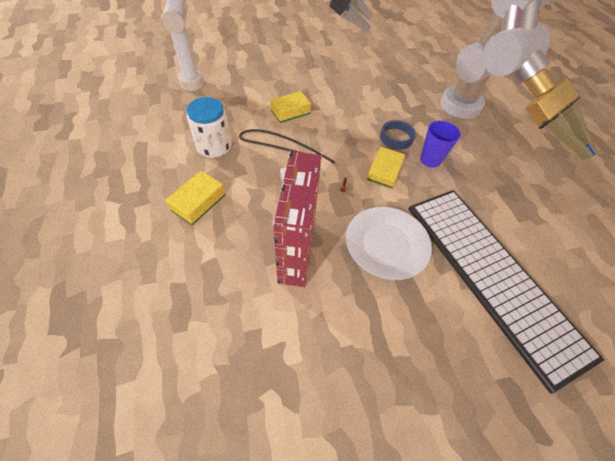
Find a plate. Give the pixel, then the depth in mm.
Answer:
[388,243], 736 mm

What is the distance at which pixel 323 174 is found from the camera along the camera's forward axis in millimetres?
845

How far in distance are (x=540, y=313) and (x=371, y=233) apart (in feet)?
1.170

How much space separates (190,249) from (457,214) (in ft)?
1.962

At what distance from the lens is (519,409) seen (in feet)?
1.870

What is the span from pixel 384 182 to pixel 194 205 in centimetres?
44.5

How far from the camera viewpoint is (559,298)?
68.6 centimetres

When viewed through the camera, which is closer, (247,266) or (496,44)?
(247,266)

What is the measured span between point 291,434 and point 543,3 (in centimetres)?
102.2

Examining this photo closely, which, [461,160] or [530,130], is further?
[530,130]

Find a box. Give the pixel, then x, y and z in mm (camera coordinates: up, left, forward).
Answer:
(296, 217), at (19, 17, 511)

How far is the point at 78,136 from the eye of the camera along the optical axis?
2.887 ft

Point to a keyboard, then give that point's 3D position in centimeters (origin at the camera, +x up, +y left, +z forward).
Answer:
(507, 293), at (-12.4, -39.6, 66.9)

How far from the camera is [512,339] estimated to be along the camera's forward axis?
0.623m

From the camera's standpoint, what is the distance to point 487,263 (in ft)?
2.311

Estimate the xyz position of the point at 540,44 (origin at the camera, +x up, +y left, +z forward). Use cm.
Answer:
(40.7, -50.9, 73.7)

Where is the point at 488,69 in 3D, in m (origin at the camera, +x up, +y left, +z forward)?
(0.378, -0.424, 0.792)

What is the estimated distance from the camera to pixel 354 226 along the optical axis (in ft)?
2.443

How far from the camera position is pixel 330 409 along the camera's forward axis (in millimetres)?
558

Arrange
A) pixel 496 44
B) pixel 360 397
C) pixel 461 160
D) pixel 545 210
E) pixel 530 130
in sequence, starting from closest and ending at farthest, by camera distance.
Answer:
pixel 360 397
pixel 496 44
pixel 545 210
pixel 461 160
pixel 530 130
